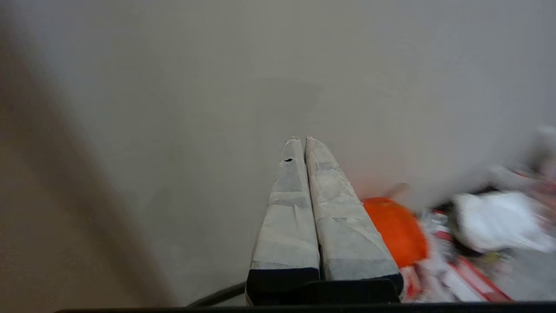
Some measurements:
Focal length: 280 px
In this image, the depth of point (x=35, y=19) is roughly 0.270 m.
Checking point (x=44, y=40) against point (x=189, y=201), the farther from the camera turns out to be point (x=189, y=201).
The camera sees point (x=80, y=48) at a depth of 0.302 m.
